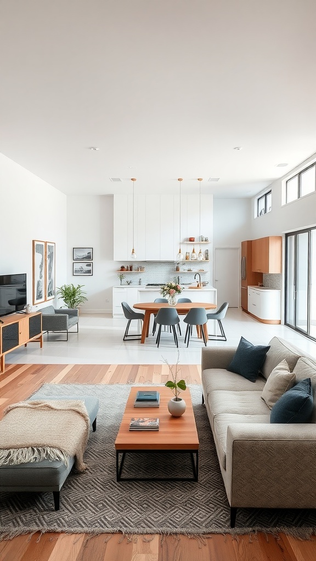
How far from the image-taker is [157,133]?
5449 mm

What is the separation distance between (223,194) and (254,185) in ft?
4.50

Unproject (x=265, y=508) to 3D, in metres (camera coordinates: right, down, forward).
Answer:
(0.64, 1.37, 2.30)

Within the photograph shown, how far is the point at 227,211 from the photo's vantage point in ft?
37.5

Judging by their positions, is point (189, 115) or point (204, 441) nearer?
point (204, 441)

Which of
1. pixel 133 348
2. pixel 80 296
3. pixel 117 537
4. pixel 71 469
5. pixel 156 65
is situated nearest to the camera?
pixel 117 537

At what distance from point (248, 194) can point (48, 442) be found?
947cm

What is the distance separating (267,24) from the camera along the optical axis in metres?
2.96

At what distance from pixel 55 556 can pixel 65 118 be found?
457 centimetres

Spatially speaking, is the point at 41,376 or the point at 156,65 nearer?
the point at 156,65

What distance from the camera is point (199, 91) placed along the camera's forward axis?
414cm

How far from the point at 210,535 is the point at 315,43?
373cm

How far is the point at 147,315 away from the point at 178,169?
2.99 meters

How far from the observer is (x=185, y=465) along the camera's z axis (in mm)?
2840

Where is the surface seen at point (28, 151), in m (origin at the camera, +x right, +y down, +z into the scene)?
(-2.11, -2.11, 6.27)

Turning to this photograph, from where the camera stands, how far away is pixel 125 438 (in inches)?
102

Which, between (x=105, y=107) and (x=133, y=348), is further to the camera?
(x=133, y=348)

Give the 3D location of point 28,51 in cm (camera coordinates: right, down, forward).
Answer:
(-112, -200, 334)

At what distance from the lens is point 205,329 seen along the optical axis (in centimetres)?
682

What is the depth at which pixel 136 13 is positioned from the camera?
2.82 m

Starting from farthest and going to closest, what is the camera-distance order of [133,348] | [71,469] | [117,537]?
[133,348] → [71,469] → [117,537]

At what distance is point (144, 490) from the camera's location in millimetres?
2535

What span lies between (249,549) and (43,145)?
18.9ft
